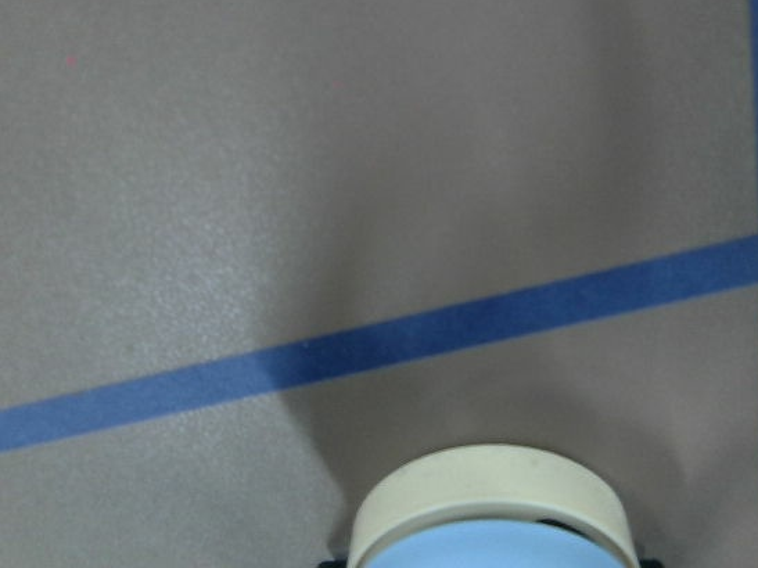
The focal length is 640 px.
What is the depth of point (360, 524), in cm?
13.0
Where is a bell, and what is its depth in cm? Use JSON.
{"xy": [488, 514], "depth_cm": 11.9}
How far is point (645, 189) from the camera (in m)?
0.110
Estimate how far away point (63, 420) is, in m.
0.135
